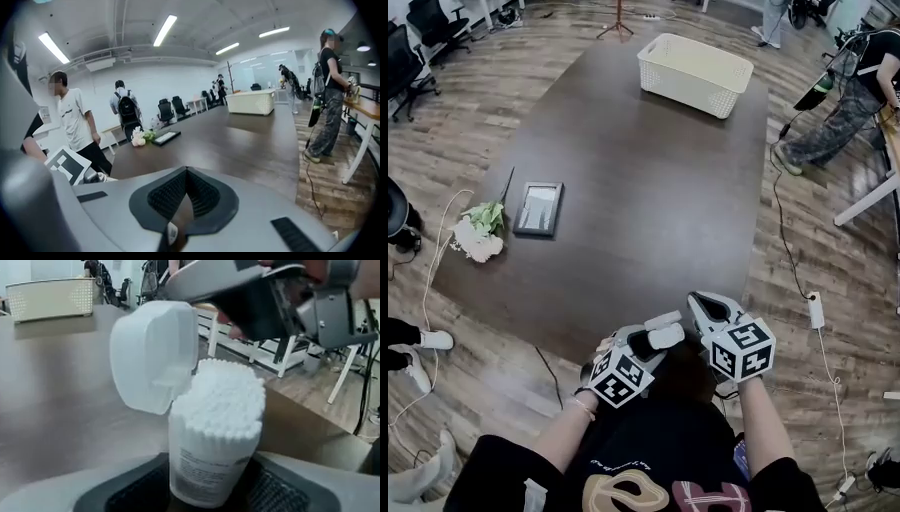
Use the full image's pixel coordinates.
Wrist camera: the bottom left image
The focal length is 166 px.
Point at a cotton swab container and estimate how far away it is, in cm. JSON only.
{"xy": [212, 442], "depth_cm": 7.1}
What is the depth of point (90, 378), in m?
0.195
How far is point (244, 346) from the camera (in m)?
2.880
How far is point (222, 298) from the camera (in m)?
0.132
